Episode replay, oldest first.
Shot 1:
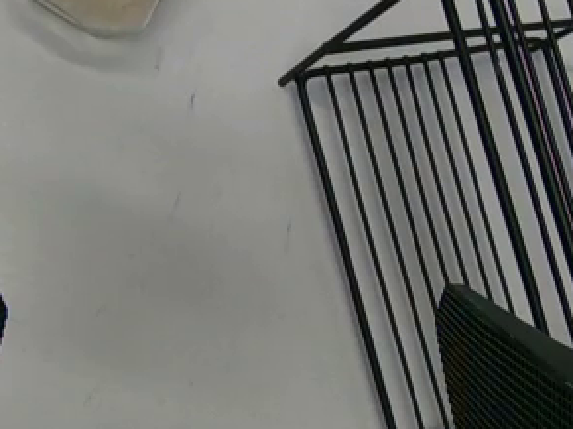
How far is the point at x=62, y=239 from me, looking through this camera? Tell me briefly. About 359 mm from the camera.
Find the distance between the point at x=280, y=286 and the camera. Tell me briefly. Estimated at 406 mm.
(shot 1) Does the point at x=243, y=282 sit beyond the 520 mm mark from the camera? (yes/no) No.
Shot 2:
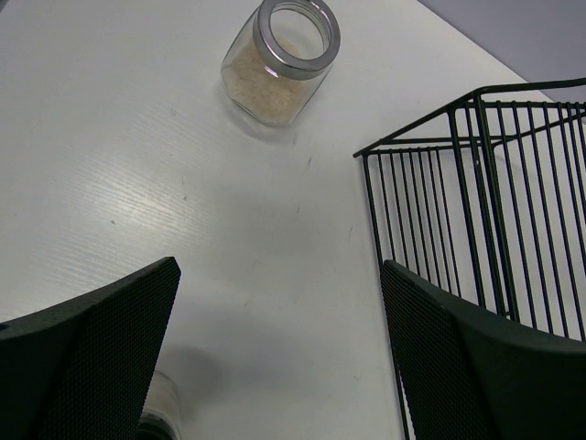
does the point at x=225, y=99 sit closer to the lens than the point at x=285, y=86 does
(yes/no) No.
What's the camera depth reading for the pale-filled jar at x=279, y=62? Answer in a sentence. The depth is 265 mm.
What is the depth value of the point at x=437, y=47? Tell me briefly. Close to 447 mm.
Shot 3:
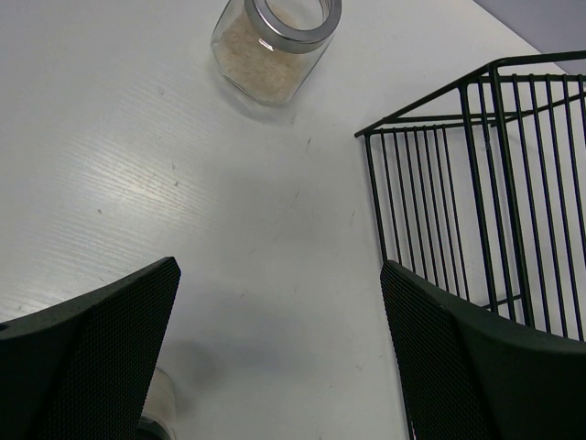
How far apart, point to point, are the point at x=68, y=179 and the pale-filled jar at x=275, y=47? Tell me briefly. About 190 mm, straight-line.
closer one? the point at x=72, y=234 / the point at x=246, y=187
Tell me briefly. The point at x=72, y=234, it seems.
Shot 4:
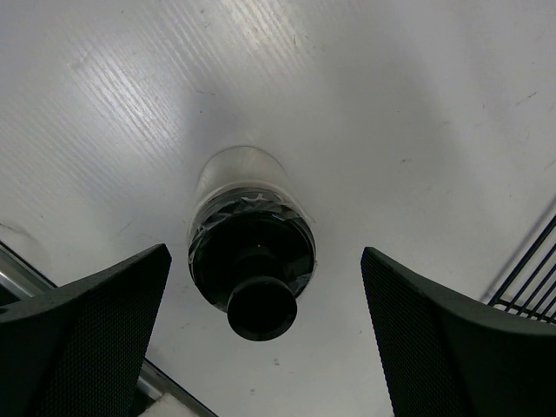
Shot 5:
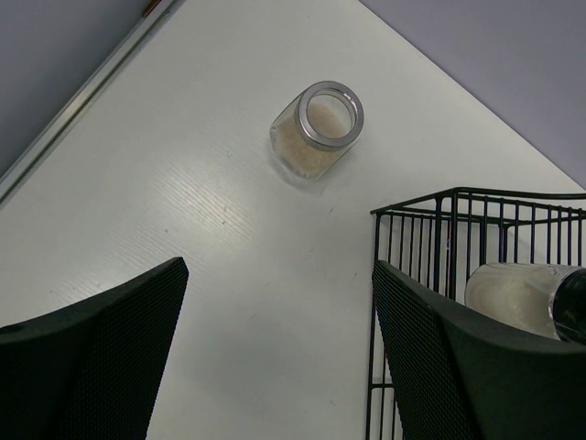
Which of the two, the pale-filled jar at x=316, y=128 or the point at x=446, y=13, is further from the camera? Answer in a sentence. That would be the point at x=446, y=13.
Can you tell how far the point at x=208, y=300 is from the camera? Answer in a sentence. Its depth is about 409 mm.
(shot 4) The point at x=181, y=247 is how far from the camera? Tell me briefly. About 259 mm from the camera.
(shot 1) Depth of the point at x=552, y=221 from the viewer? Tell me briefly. Somewhere near 497 mm.
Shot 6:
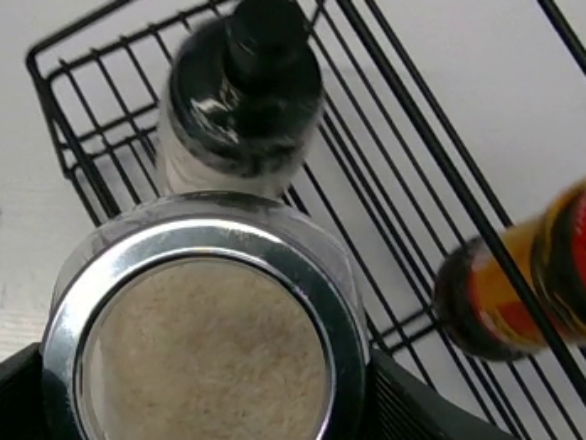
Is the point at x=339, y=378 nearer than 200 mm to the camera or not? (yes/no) Yes.
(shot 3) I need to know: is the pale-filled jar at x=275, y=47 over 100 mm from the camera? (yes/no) Yes.
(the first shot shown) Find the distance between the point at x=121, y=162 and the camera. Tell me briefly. Around 378 mm.
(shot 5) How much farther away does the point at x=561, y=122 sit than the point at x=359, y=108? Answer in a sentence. That's about 110 mm.
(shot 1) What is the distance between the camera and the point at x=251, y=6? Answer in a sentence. The point at x=251, y=6 sits about 427 mm away.
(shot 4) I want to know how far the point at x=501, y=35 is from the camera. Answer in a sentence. That's 228 mm.
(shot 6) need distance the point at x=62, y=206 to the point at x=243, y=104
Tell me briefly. Around 274 mm, point to point.
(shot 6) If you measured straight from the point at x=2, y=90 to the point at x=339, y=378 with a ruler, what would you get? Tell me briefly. Straight line: 431 mm.
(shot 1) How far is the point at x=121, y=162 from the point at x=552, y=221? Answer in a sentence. My estimate is 278 mm.
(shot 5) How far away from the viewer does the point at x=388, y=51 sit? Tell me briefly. About 483 mm from the camera.
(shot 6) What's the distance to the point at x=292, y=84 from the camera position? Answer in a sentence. That's 233 mm.
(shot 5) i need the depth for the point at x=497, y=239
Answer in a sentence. The depth is 492 mm.
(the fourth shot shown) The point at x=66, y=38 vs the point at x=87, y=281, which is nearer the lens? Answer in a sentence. The point at x=87, y=281 sits closer.
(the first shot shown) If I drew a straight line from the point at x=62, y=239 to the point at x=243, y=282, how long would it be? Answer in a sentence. I get 94 mm.
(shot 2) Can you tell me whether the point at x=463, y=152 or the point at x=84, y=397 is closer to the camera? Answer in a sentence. The point at x=84, y=397 is in front.
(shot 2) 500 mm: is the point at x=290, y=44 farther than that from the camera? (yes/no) No.
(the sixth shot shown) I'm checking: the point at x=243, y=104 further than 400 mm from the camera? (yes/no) No.
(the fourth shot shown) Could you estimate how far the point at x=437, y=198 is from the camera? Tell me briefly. Estimated at 269 mm.
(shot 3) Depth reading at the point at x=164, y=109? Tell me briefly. 306 mm from the camera.
